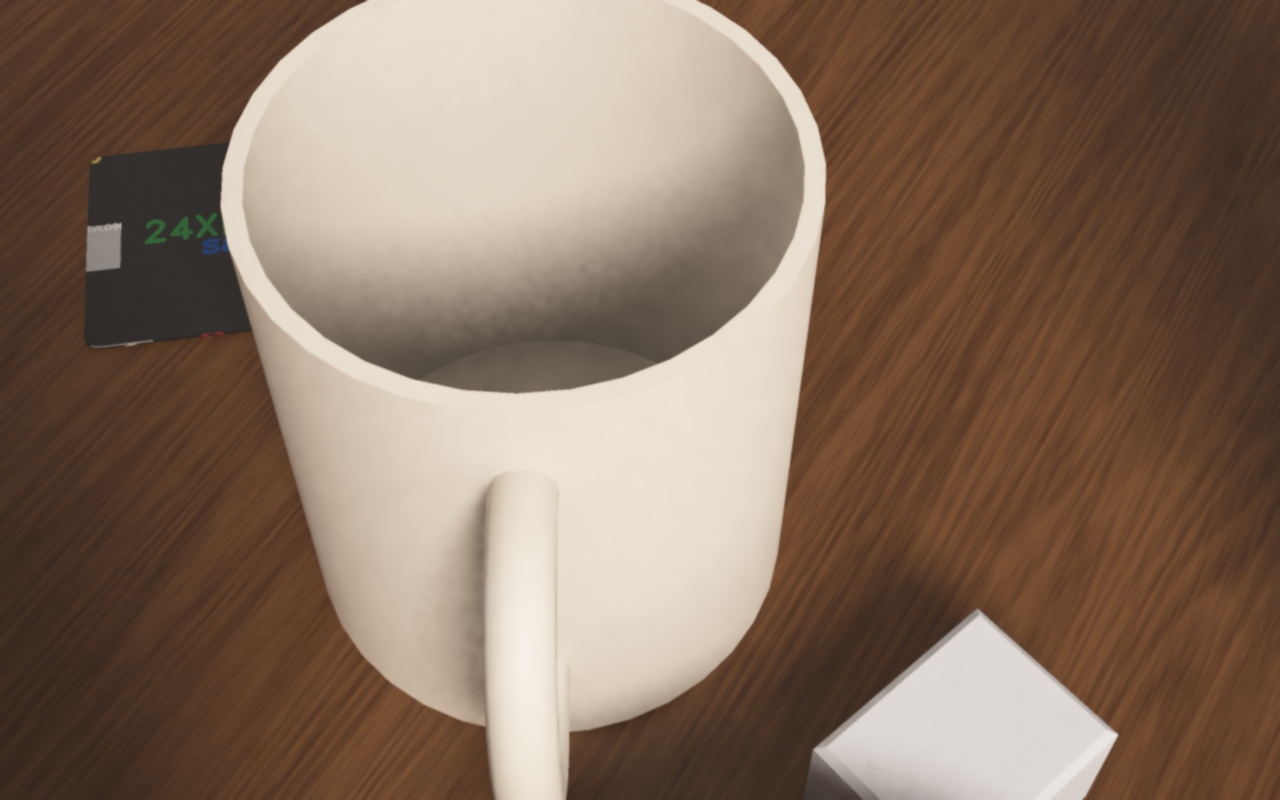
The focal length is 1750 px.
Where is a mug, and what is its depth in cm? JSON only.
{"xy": [533, 273], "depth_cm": 33.8}
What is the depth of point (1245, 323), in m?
0.365
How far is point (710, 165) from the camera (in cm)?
29.6
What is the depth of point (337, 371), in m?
0.234
